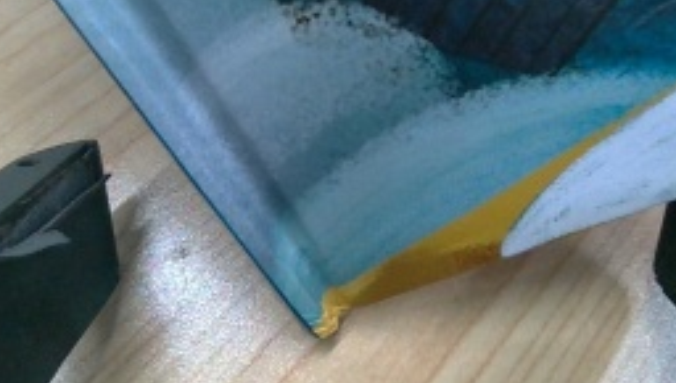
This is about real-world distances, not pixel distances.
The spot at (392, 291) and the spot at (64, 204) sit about 5.2 cm from each other.
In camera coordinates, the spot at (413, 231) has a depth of 8.0 cm.
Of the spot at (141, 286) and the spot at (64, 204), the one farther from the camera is the spot at (141, 286).
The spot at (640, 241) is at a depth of 10.6 cm.
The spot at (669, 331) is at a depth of 10.0 cm.
